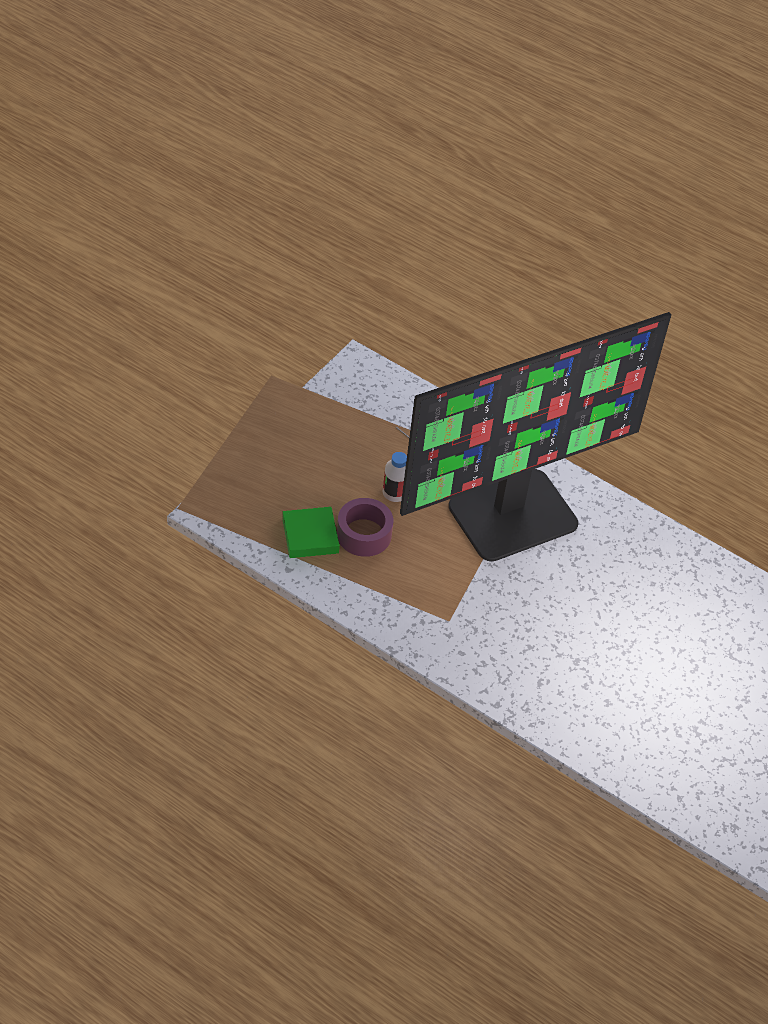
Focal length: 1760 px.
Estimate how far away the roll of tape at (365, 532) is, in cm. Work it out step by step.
Actual size ≈ 11.6 cm
Edges: (365, 498), (365, 556)
Apparent size = 556 - 498 = 58 px
Distance from the camera = focal length × actual size / apparent size = 1760 × 11.6 / 58 = 352.0 cm
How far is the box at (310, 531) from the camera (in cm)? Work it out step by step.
Actual size ≈ 9.8 cm
Edges: (285, 534), (335, 529)
Apparent size = √((335 - 285)² + (534 - 529)²) = 50 px
Distance from the camera = focal length × actual size / apparent size = 1760 × 9.8 / 50 = 345.0 cm
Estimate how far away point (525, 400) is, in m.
3.170
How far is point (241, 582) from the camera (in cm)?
445.4
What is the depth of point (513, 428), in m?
3.219
